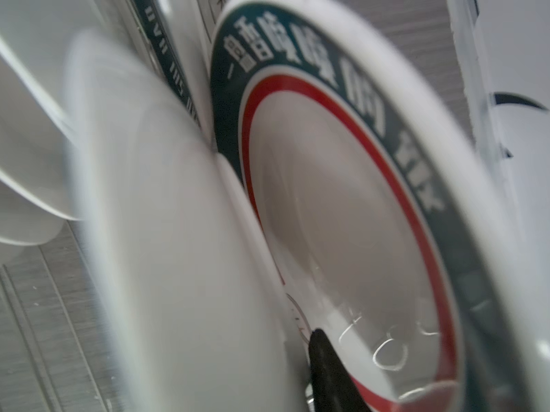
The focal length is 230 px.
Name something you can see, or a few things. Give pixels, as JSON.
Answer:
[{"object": "teal-banded plate", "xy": [356, 196]}]

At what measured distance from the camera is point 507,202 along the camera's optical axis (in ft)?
0.88

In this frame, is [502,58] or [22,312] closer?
[22,312]

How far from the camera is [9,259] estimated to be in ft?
0.72

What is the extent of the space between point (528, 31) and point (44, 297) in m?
0.53

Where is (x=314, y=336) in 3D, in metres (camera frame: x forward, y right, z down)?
(0.086, 0.015, 0.046)

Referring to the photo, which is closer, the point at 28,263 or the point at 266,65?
the point at 266,65

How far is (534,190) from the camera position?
24.0 centimetres

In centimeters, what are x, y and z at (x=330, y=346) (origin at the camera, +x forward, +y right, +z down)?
(7.9, 1.9, 4.6)

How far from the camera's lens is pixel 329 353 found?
2.98 inches

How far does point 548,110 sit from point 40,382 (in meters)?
0.54

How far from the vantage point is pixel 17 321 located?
21.6cm

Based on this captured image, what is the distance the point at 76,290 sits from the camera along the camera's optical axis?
21.7 cm

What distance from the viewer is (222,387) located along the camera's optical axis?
65 mm

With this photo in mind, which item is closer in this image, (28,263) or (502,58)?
(28,263)

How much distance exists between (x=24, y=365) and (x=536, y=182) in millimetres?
532

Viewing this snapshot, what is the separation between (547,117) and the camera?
0.725 feet

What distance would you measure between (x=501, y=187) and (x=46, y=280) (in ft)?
1.61
